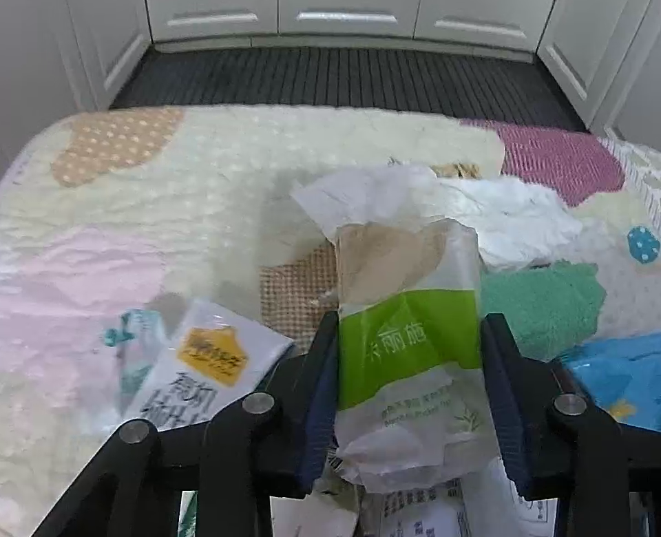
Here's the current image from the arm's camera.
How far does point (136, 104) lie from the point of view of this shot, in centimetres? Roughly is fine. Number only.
115
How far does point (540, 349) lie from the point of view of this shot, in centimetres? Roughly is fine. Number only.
15
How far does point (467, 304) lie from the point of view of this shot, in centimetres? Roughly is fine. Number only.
11
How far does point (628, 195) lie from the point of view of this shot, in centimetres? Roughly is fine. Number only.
26
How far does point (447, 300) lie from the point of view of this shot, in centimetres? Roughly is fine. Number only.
11
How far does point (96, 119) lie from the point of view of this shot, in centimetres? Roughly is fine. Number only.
30
